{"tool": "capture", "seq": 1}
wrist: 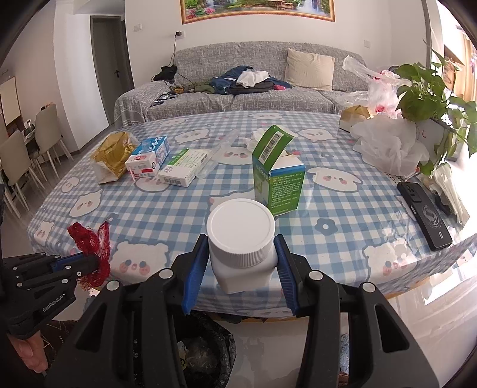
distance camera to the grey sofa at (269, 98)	1.025 m
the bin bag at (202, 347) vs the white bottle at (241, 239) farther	The bin bag
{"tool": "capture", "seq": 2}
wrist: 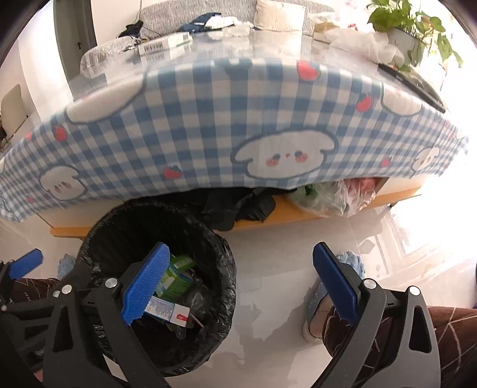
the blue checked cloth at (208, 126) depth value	0.164 m
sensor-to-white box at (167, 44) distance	0.203 m
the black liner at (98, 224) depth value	0.254 m
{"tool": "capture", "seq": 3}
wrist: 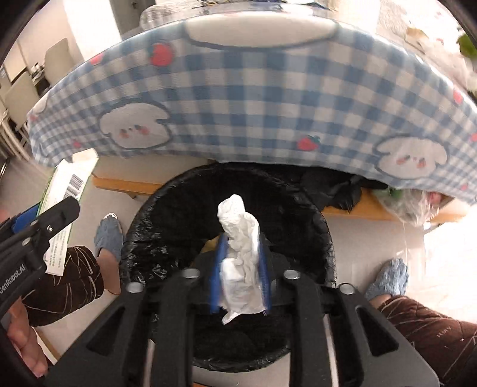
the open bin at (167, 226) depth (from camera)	0.279 m
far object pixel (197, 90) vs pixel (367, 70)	Pixel (197, 90)
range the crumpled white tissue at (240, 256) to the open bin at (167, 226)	0.221 m
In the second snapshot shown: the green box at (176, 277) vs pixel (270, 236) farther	Pixel (270, 236)
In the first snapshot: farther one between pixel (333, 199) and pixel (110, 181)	Pixel (110, 181)
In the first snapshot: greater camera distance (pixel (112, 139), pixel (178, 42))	Pixel (178, 42)
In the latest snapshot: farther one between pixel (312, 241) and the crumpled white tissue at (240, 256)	Pixel (312, 241)
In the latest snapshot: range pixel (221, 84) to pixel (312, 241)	0.202 m
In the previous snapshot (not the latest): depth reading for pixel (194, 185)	0.239 m
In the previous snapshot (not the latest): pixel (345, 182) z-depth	0.326 m
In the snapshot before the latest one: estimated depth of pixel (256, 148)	0.195 m
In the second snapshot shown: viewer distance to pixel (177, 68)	0.119 m
